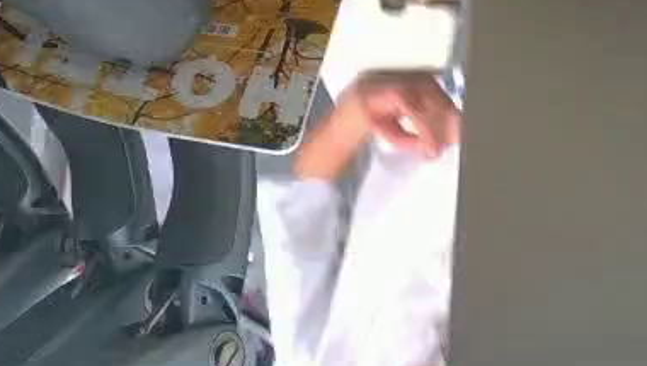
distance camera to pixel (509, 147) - 27.9 centimeters.
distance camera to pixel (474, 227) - 26.6 centimeters.
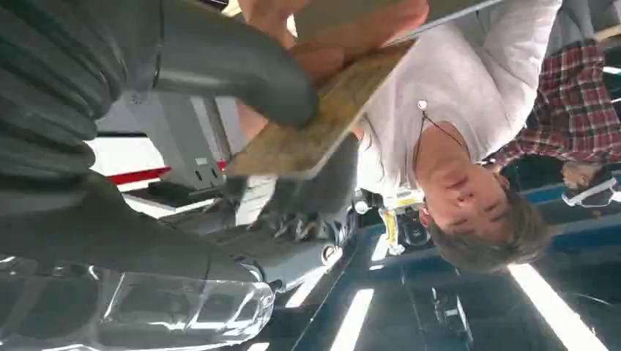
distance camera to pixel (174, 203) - 128.8 centimeters.
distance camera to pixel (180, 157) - 140.5 centimeters.
